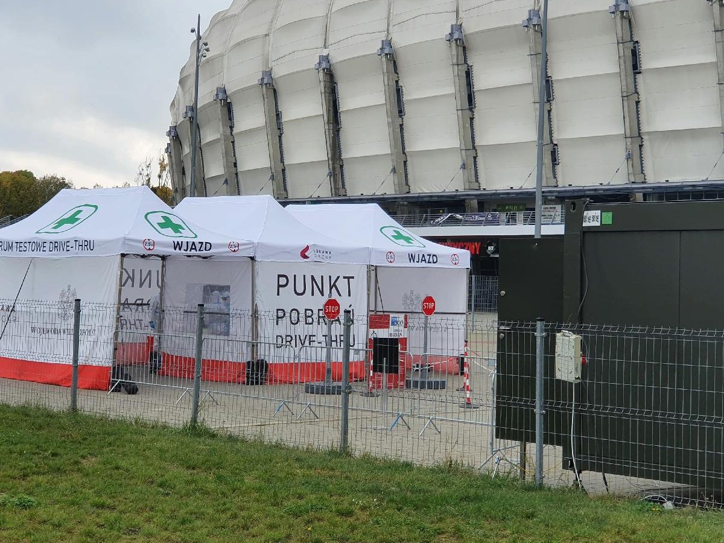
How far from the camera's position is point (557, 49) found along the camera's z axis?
45.9 m

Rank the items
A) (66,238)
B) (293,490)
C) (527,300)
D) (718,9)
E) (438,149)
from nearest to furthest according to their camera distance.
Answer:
(293,490), (527,300), (66,238), (718,9), (438,149)

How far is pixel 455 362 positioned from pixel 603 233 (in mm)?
9806

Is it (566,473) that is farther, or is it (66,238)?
(66,238)

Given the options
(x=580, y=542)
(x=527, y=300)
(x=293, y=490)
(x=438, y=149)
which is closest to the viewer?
(x=580, y=542)

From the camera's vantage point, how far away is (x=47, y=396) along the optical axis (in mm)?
13595

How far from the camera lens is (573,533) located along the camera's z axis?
6.34m

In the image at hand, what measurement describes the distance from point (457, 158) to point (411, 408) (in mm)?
40382

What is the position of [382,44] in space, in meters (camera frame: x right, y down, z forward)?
(1.15, -12.62, 50.43)

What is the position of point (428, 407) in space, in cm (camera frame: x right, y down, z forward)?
(103, 212, 1417)

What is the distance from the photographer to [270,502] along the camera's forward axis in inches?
278

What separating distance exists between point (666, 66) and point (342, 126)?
62.8 ft

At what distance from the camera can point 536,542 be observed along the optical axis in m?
6.12

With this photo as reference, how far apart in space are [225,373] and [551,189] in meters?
36.1

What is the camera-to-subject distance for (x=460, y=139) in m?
49.3

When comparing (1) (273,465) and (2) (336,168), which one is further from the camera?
(2) (336,168)

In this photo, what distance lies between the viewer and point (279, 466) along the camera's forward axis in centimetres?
829

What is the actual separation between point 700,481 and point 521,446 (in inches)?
66.4

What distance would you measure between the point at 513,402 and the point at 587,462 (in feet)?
3.03

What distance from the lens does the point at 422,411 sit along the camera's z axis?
13470mm

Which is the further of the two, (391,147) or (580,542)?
(391,147)

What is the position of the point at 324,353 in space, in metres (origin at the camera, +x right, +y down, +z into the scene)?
(-0.67, 1.48, 16.37)

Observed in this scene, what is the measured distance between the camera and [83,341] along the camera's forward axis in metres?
15.1
